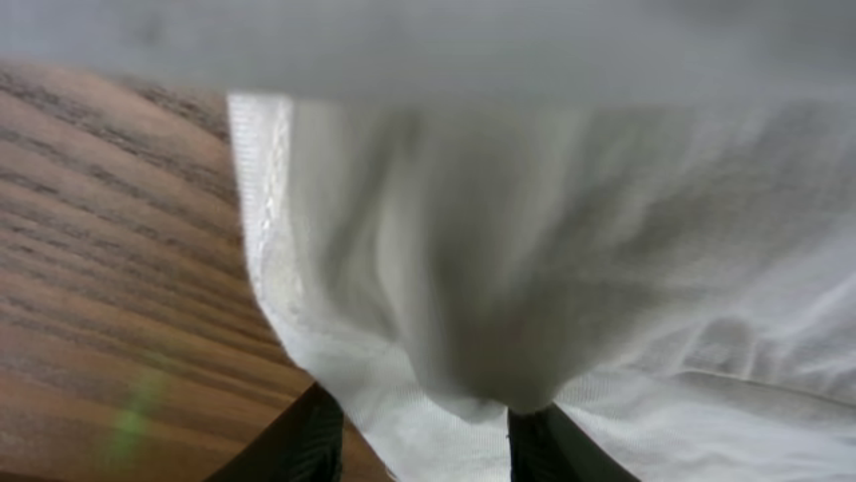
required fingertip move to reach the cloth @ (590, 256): Right 1.1 inches, up 1.6 inches, back 0.4 inches
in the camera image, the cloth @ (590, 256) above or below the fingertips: Above
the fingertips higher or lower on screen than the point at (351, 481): Higher
